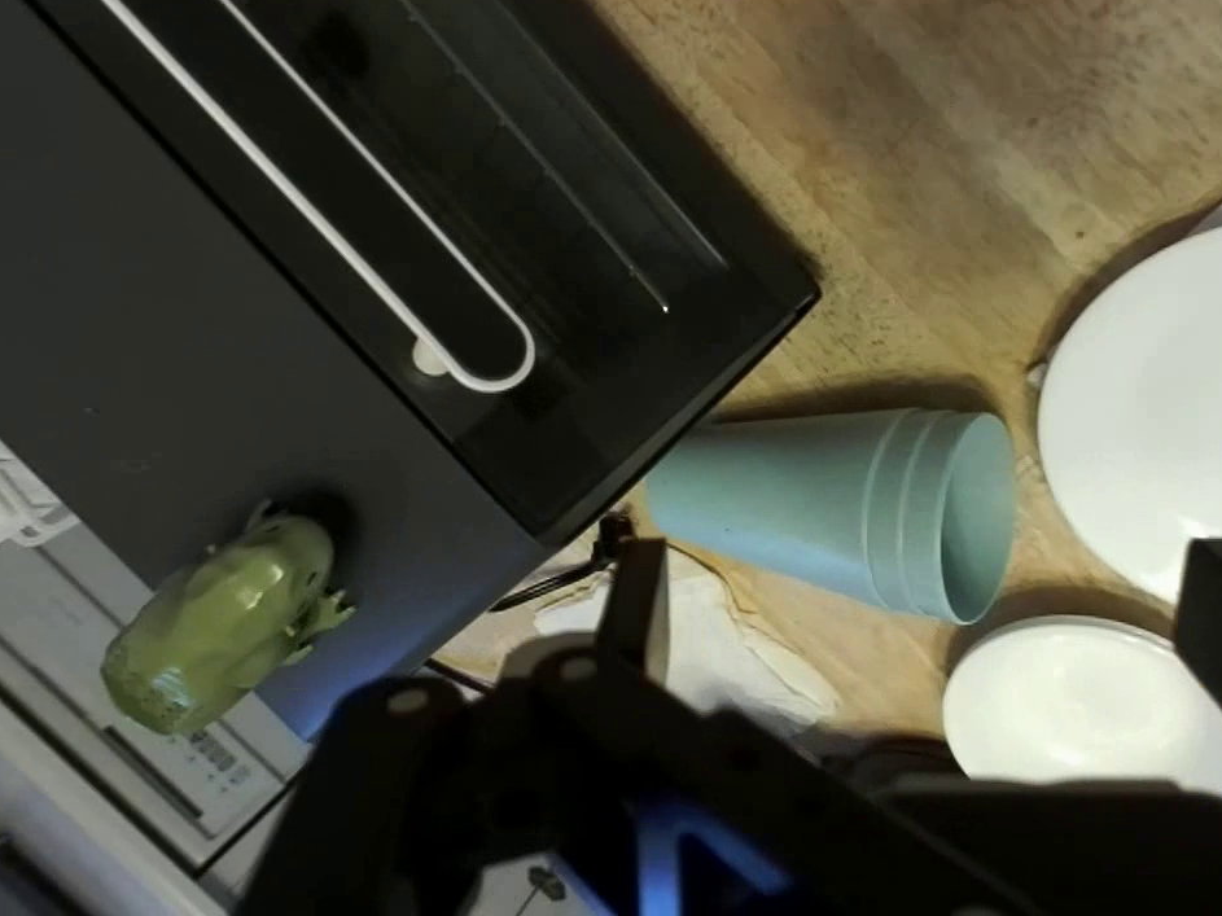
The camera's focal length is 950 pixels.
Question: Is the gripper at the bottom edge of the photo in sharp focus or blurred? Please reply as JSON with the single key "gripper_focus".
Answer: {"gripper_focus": "blurred"}

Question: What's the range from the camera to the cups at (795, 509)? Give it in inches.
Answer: 15.8 inches

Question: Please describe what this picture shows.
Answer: The picture shows a wooden surface with a dark appliance-like box, stacked cups lying on their side and white dishes, viewed past a dark gripper.

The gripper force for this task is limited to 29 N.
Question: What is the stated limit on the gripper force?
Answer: 29 N

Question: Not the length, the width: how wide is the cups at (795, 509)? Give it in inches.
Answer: 3.0 inches

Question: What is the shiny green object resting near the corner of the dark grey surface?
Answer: It is a shiny green figurine that resembles a frog.

